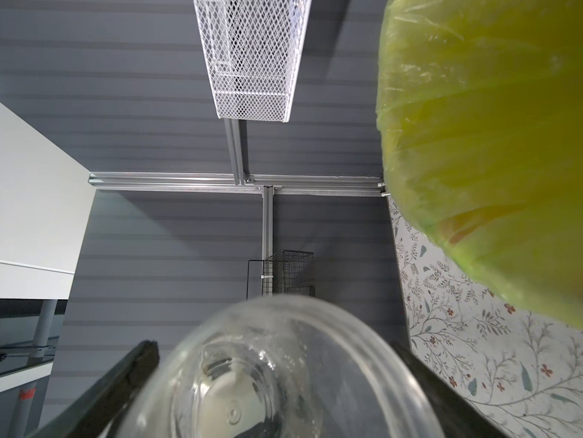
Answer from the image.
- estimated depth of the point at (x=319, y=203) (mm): 806
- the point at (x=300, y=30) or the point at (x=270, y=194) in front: point at (x=300, y=30)
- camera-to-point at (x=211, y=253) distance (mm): 715
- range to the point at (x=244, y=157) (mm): 677
